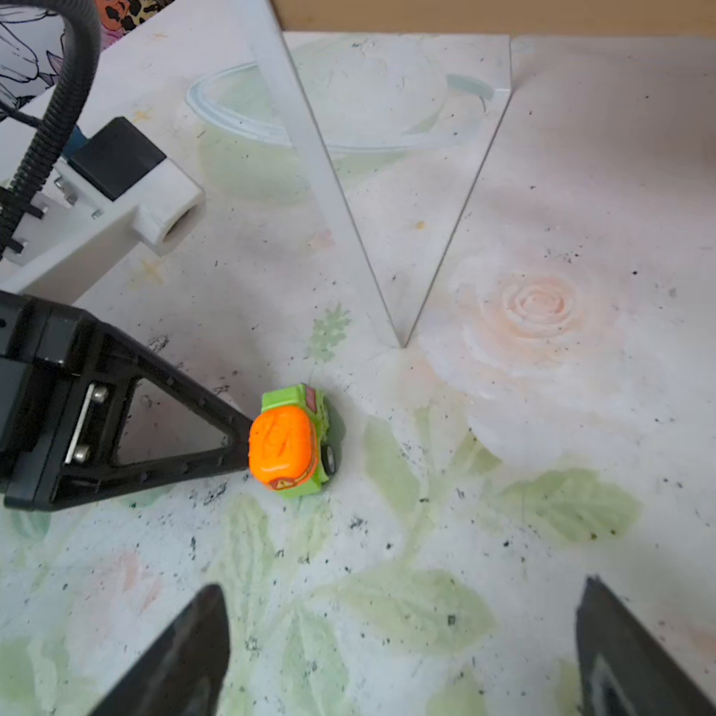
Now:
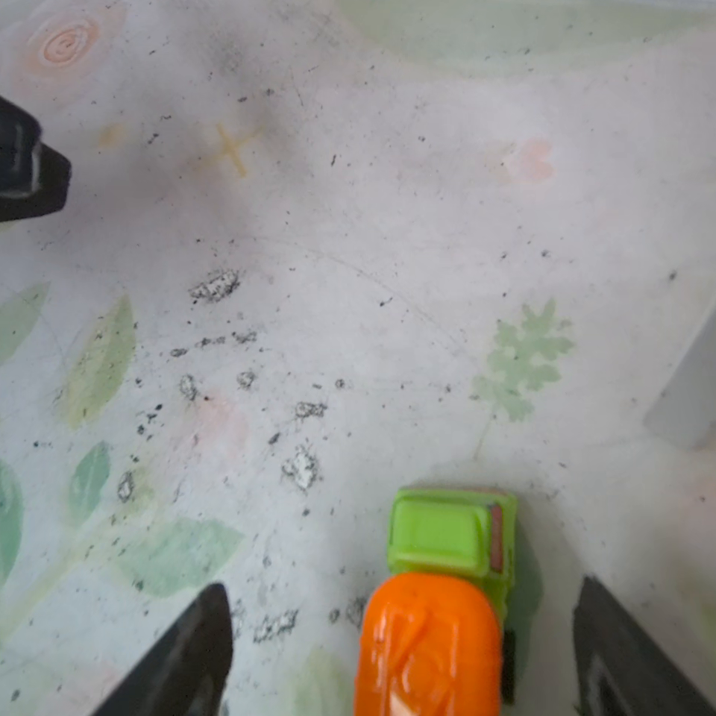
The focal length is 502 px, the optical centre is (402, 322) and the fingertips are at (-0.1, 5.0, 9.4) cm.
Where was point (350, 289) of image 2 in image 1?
[234, 326]
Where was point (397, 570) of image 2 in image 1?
[264, 417]
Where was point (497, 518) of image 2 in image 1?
[311, 391]
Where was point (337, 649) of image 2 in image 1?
[248, 490]
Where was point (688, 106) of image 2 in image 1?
[396, 198]
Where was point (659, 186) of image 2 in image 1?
[385, 238]
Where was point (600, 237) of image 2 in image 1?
[359, 268]
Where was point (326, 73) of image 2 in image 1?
[205, 217]
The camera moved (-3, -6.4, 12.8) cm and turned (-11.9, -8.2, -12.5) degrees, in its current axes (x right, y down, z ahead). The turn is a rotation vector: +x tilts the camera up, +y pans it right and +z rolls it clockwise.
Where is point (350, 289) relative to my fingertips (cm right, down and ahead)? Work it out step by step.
Same point in image 1: (234, 326)
Lens distortion: small
With the camera's turn undone = (234, 326) rotated by (11.9, 8.2, 12.5) degrees = (321, 194)
Disparity in y = 194 − 289 = -95 px
Pixels from centre = 194 − 322 = -128 px
Depth = (focal length × move down − pixels from centre × move ahead) / disparity = (502 × (-6.4) − (-128) × 12.8) / (-95) = (-3212.8 − (-1638.4)) / (-95) = -1574.4 / (-95) = 16.6 cm
Right of the camera = (x − centre x) × depth / focal length = (350 − 402) × 16.6 / 502 = -1.7 cm
Down from the camera = (y − centre y) × depth / focal length = (289 − 322) × 16.6 / 502 = -1.1 cm
Offset = (right, down, depth) − fingertips = (-1.7, -1.1, 16.6) − (-0.1, 5.0, 9.4) = (-1.6, -6.1, 7.2) cm
Between the fingers? no
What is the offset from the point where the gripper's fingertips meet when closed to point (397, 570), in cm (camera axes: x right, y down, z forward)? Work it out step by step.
Same point in image 1: (264, 417)
Lens distortion: small
With the camera's turn undone = (264, 417) rotated by (11.9, 8.2, 12.5) degrees = (334, 288)
Disparity in y = 288 − 570 = -282 px
Pixels from centre = 288 − 322 = -34 px
Depth = (focal length × move down − pixels from centre × move ahead) / disparity = (502 × (-6.4) − (-34) × 12.8) / (-282) = (-3212.8 − (-435.2)) / (-282) = -2777.6 / (-282) = 9.8 cm
Right of the camera ≈ -0.1 cm
Down from the camera ≈ 4.5 cm
Offset = (right, down, depth) − fingertips = (-0.1, 4.5, 9.8) − (-0.1, 5.0, 9.4) = (0.0, -0.5, 0.4) cm
Between the fingers? maybe
